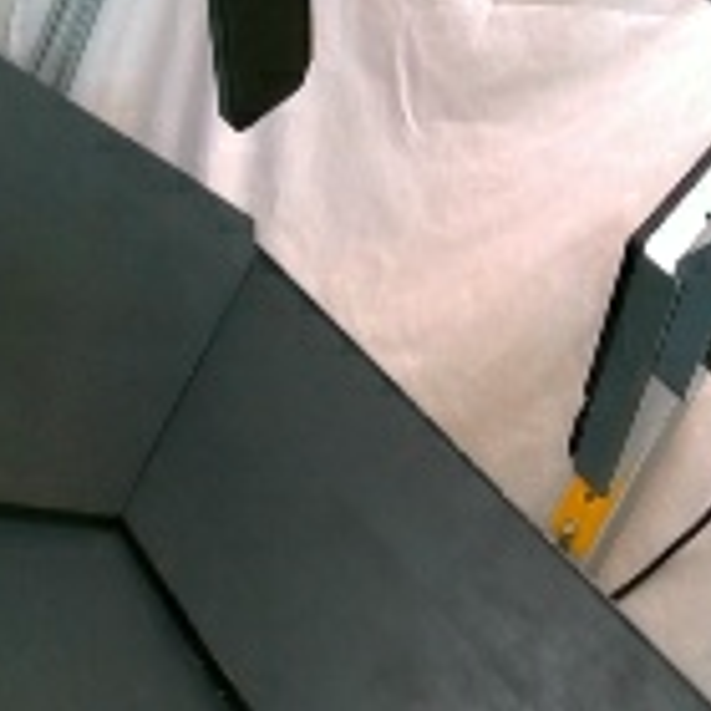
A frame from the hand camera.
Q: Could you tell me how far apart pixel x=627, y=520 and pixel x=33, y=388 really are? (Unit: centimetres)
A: 41.6 cm
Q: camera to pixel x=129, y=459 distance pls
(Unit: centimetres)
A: 53.3 cm
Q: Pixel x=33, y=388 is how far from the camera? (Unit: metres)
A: 0.475 m
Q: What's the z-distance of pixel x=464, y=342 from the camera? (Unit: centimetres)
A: 66.0 cm
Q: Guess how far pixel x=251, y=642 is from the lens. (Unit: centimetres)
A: 46.9 cm
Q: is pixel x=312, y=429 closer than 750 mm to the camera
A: yep
